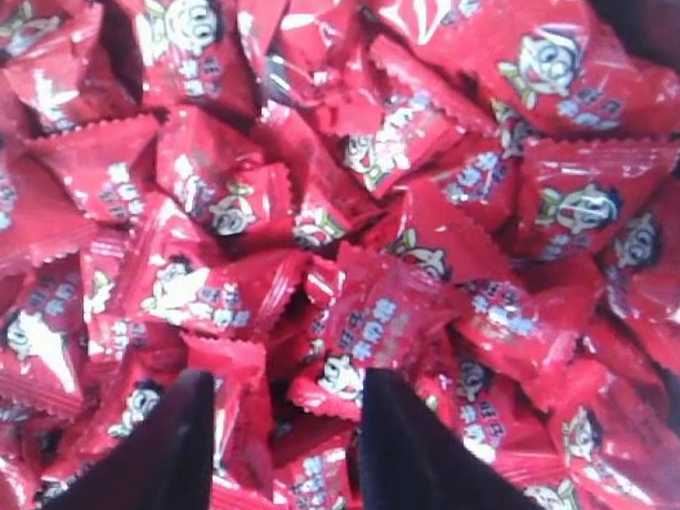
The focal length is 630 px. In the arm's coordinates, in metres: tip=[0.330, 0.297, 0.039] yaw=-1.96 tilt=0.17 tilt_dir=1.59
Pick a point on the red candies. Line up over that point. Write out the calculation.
Red candies: pixel (231, 209)
Going straight down, the gripper lands at: (311, 319)
Error right in the image ≈ -0.020 m
Error up in the image ≈ 0.027 m
Image right, in the arm's axes = (cos(yaw), sin(yaw)) = (cos(-1.96), sin(-1.96)) = (-0.379, -0.925)
Image up, in the arm's axes = (-sin(yaw), cos(yaw)) = (0.925, -0.379)
Move = error right · image right + error up · image up = -0.020 · (-0.379, -0.925) + 0.027 · (0.925, -0.379) = (0.033, 0.008) m
Target = tip + move = (0.330, 0.297) + (0.033, 0.008) = (0.363, 0.305) m
Distance to move = √(0.033² + 0.008²) = 0.034 m
Lined up already (within 0.02 m)? 0.034 ≥ 0.02, so no
